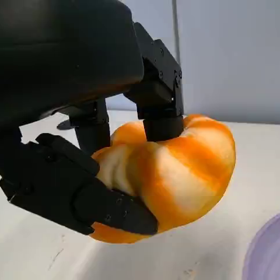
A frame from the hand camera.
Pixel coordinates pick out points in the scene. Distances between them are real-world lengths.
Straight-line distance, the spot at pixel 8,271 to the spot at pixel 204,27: 41.7 cm.
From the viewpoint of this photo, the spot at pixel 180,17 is 37.9 cm away.
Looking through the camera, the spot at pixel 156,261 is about 21.2 cm away.
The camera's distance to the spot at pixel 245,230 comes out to 22.6 cm.
